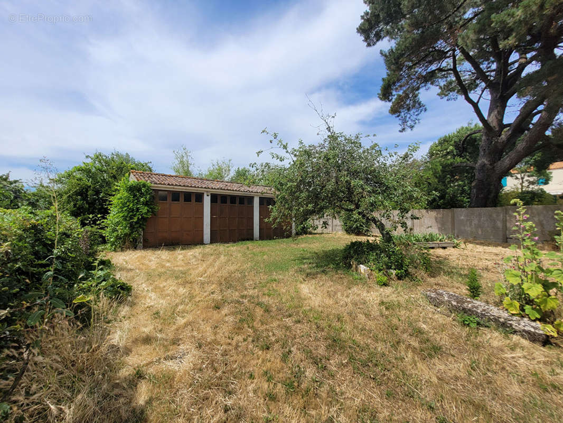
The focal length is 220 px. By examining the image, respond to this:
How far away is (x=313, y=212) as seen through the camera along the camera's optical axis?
5.68 meters

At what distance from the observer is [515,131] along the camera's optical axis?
371 inches

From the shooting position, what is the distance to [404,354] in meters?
2.31

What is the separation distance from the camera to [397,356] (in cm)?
228

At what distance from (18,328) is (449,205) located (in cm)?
1418

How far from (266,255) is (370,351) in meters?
5.61

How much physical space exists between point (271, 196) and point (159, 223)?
18.9ft

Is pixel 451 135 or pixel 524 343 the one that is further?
pixel 451 135

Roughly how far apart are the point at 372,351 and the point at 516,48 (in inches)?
493

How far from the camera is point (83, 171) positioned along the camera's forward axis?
1088cm

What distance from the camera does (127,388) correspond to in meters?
1.84

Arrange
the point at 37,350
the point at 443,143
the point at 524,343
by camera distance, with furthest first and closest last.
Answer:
the point at 443,143 → the point at 524,343 → the point at 37,350

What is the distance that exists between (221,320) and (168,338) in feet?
2.27

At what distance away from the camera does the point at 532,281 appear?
8.72ft

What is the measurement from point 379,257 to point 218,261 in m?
4.46

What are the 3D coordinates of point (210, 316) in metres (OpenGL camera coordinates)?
(-1.02, -1.51, -3.19)

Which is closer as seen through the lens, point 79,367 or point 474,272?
point 79,367

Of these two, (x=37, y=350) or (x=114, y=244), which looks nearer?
(x=37, y=350)

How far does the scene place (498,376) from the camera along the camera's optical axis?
1.98m

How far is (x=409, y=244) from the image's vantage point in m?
5.48

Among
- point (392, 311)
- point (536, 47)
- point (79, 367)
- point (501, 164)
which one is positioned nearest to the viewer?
point (79, 367)

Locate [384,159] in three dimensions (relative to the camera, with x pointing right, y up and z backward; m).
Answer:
(2.52, 1.28, -5.45)

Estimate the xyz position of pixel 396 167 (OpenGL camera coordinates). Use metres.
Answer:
(2.82, 1.06, -5.42)
